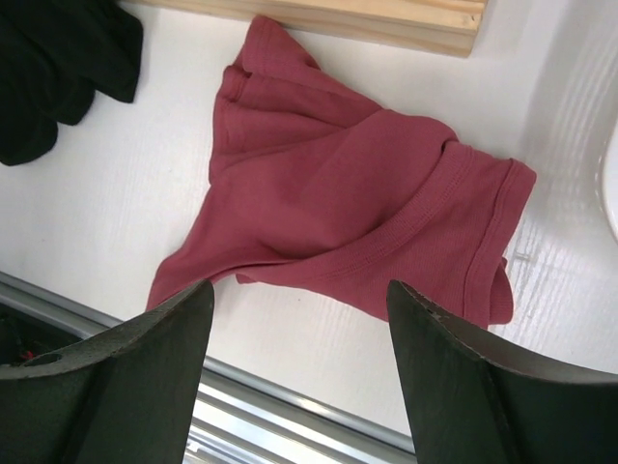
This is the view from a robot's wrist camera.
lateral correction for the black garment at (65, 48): left
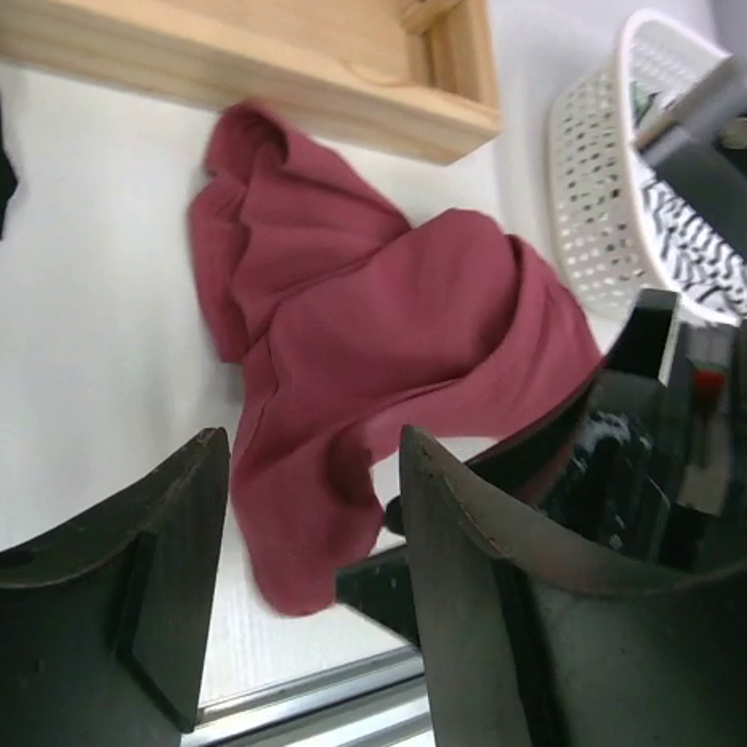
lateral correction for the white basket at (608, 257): right
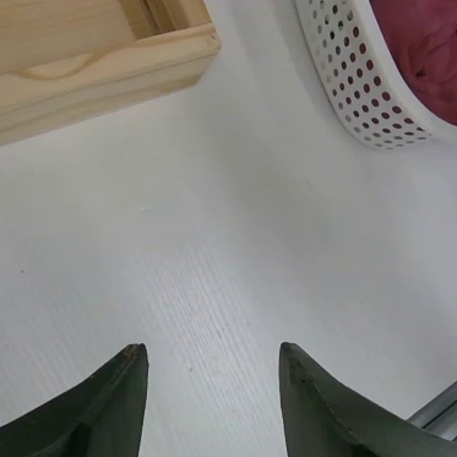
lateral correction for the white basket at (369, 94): right
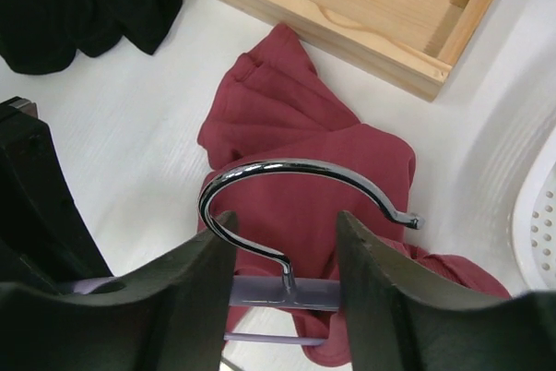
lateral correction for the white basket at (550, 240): right
